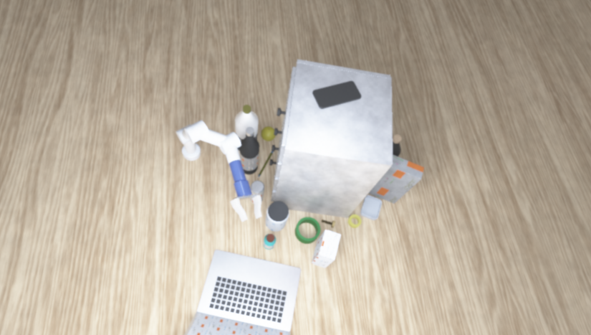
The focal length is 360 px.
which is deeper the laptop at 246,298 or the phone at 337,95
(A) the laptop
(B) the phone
A
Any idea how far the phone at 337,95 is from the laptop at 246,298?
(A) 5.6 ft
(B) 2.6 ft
B
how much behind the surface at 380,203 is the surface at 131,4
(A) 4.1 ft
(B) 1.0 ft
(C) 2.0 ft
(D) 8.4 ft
B
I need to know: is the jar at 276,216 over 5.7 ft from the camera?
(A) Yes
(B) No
B
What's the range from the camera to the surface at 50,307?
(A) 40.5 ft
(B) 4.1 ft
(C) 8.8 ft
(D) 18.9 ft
B
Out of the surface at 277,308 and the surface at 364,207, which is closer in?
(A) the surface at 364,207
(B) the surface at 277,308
B
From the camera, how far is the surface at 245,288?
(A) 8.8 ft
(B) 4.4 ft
B
